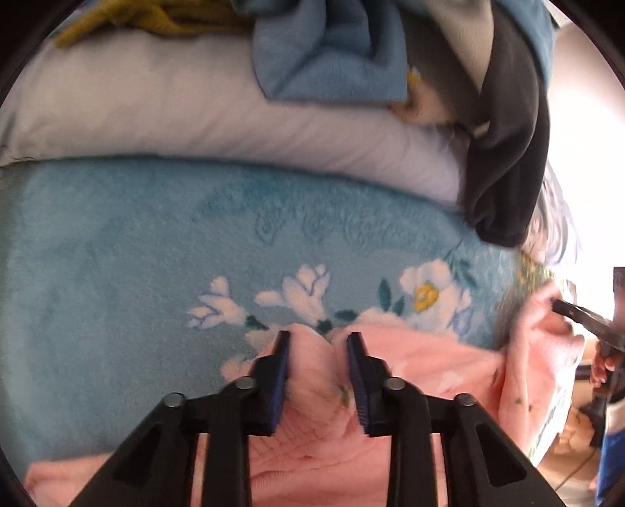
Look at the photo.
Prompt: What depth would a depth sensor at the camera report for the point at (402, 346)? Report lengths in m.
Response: 0.155 metres.

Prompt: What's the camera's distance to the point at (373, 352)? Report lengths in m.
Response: 0.146 metres.

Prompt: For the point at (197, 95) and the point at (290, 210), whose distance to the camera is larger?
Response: The point at (290, 210).

